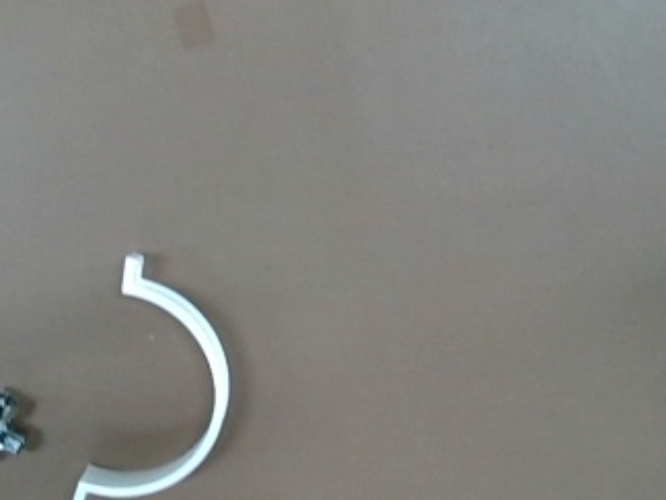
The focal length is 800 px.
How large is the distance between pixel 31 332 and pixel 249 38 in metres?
0.263

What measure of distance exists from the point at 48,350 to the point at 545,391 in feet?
1.174

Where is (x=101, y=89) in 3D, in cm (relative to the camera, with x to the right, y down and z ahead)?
(-16.1, -11.2, 54.2)

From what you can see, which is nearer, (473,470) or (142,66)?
(142,66)

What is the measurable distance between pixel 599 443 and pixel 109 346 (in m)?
0.355

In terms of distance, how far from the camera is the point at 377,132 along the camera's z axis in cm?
54.8

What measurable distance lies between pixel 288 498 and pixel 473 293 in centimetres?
20.1

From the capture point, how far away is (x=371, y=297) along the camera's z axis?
1.851ft

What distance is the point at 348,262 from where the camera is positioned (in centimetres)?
56.1

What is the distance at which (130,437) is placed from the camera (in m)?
0.578

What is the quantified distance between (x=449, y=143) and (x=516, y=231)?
7.7cm

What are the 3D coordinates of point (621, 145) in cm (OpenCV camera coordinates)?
(19.2, -7.0, 55.1)

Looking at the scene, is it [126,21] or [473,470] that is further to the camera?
[473,470]

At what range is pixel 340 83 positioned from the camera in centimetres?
54.3

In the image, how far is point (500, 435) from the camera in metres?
0.579

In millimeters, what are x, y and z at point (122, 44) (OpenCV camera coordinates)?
(-145, -142, 537)

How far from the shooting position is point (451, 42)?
0.540 meters

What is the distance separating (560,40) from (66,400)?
1.403 feet

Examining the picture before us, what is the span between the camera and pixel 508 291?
56.4 cm

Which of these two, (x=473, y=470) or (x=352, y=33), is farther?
(x=473, y=470)

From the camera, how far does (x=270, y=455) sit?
0.580 metres
